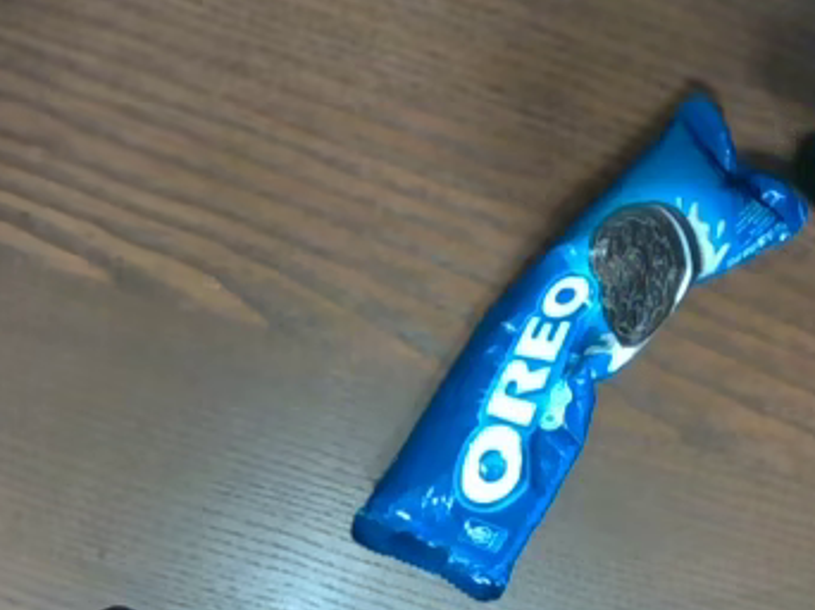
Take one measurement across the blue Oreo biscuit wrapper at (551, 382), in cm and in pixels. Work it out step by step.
True size ≈ 18.7 cm
Opposite edges: (405, 561), (738, 156)
Size in the image = √((738 − 405)² + (561 − 156)²) = 524 px
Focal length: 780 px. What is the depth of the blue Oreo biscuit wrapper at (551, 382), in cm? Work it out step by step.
Depth = focal length × true size / size in the image = 780 × 18.7 / 524 = 27.8 cm
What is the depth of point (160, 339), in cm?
29.2
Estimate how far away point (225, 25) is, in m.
0.285
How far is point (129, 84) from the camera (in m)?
0.286
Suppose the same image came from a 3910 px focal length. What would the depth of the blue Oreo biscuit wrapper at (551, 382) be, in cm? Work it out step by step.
Depth = focal length × true size / size in the image = 3910 × 18.7 / 524 = 139.5 cm
